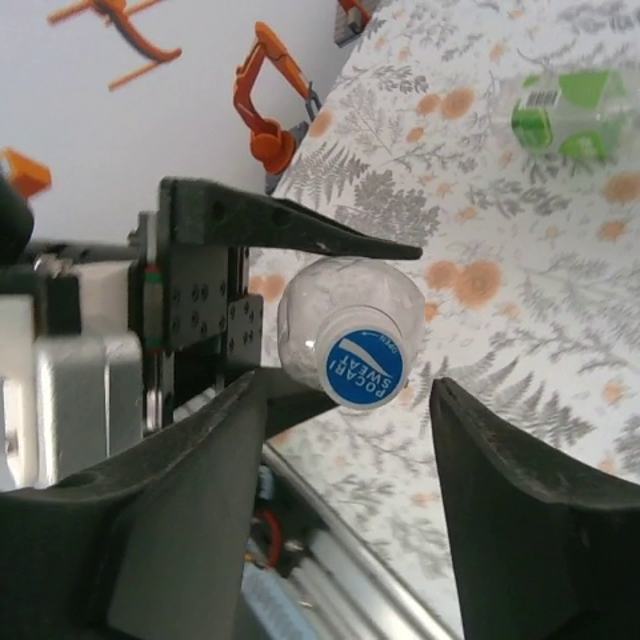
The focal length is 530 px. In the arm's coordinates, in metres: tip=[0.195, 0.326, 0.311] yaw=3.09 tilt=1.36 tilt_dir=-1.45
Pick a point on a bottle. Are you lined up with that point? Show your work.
Bottle: at (352, 312)
Spot straight below the gripper: (388, 401)
Error right in the picture ≈ -0.010 m
Error up in the picture ≈ 0.032 m
Picture right, in the arm's axes = (cos(yaw), sin(yaw)) = (cos(3.09), sin(3.09)) = (-0.999, 0.052)
Picture up, in the arm's axes = (-sin(yaw), cos(yaw)) = (-0.052, -0.999)
Move = error right × picture right + error up × picture up = -0.010 × (-0.999, 0.052) + 0.032 × (-0.052, -0.999) = (0.008, -0.032) m
Goal = tip + move = (0.195, 0.326) + (0.008, -0.032) = (0.203, 0.294) m
Length of the move = √(0.008² + (-0.032)²) = 0.033 m
Lined up (within 0.02 m)? 0.033 ≥ 0.02, so no
